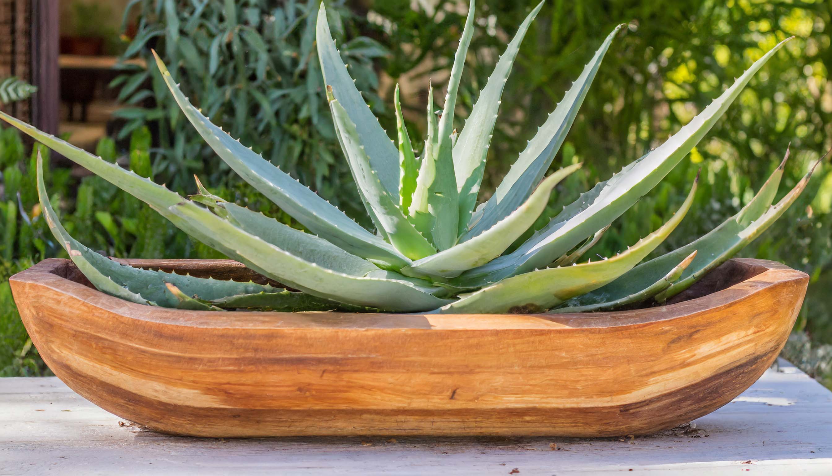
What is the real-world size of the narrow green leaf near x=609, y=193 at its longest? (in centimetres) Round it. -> roughly 32cm
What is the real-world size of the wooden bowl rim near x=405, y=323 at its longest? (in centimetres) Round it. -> roughly 59cm
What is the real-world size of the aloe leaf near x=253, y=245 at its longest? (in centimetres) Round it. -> roughly 35cm
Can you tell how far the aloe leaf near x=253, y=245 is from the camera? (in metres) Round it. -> roughly 0.73m
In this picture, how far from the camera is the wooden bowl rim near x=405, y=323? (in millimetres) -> roughly 748mm
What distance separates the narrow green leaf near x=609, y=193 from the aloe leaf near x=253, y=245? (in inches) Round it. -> roughly 12in
